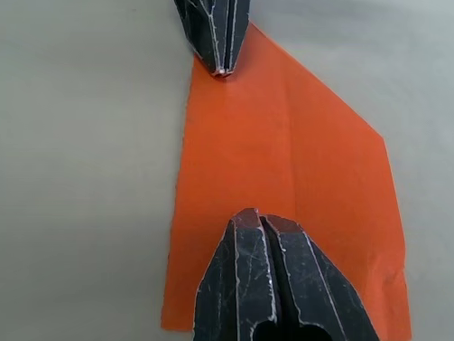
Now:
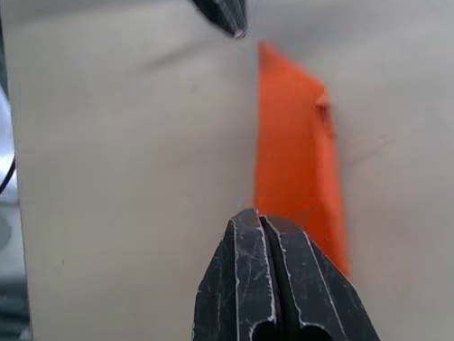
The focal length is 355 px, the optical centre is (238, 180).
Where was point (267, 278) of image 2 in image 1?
on the gripper
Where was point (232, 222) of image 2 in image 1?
on the gripper
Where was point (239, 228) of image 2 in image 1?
on the gripper
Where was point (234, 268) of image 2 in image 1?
on the gripper
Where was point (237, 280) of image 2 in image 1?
on the gripper
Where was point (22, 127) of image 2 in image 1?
out of view
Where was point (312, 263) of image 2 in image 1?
on the gripper
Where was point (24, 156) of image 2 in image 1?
out of view
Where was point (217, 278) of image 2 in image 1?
on the gripper
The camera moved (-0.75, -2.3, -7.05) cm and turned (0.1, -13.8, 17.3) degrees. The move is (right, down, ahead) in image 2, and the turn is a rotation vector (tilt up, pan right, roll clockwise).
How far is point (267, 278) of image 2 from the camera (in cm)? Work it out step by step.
In image 1: it moves with the camera, so can't triangulate
Depth by eye: about 6.5 cm
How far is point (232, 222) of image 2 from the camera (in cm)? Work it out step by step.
In image 1: it moves with the camera, so can't triangulate
Depth by eye: about 8.2 cm
